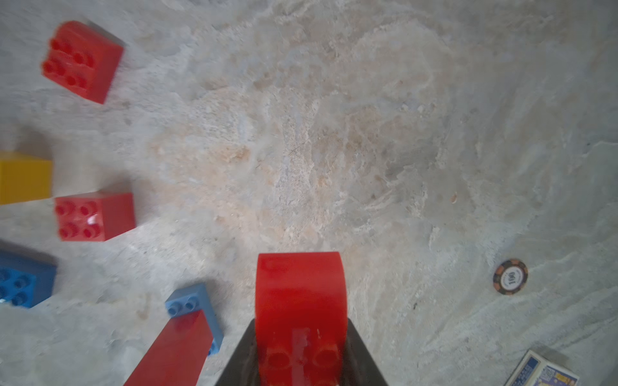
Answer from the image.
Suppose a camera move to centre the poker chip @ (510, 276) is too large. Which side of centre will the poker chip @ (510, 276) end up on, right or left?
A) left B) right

A

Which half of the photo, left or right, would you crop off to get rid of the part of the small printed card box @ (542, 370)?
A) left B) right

B

